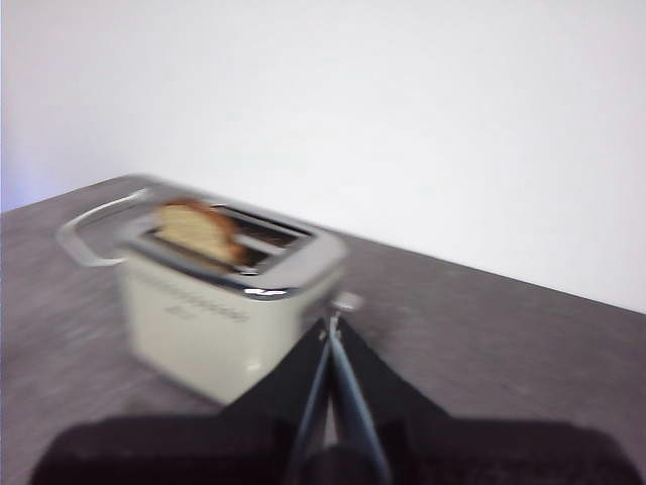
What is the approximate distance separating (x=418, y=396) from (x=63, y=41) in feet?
4.373

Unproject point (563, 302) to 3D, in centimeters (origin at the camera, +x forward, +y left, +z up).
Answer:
(73.9, -37.6, -10.0)

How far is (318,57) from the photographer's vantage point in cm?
82.4

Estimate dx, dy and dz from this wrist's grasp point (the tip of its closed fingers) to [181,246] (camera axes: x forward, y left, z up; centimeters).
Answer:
(36.5, 16.1, 2.4)

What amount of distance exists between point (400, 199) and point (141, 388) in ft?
1.759

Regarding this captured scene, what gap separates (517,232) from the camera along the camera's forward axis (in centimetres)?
77.0

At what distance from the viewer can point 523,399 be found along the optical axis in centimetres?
55.1

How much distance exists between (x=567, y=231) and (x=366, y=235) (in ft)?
1.186

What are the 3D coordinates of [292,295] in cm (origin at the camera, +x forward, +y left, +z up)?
(43.4, 3.7, -5.2)

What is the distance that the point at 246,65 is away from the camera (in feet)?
2.963

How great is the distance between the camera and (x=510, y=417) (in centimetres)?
52.6

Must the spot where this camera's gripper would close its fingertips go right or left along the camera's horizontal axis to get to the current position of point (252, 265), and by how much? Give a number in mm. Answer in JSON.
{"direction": "left", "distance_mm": 83}

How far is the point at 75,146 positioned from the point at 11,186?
365mm

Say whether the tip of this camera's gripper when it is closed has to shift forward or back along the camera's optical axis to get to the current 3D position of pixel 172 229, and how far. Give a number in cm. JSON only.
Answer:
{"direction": "forward", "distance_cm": 36.6}

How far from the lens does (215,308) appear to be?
0.452 m

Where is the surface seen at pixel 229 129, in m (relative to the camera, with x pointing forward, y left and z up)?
(0.990, 0.220, 0.241)

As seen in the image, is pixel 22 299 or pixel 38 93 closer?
pixel 22 299

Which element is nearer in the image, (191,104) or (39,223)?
(39,223)

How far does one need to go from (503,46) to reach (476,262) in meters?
0.359

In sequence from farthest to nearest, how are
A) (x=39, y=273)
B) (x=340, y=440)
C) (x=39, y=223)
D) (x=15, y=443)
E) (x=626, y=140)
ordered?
(x=39, y=223) > (x=39, y=273) > (x=626, y=140) > (x=15, y=443) > (x=340, y=440)

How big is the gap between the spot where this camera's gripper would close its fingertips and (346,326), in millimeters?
8

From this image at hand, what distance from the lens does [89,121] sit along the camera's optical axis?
1193mm

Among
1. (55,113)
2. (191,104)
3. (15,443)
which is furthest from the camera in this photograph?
(55,113)

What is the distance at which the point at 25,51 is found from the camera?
120.2cm

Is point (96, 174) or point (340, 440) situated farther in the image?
point (96, 174)

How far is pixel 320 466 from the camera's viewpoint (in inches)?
3.71

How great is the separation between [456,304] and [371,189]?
11.06 inches
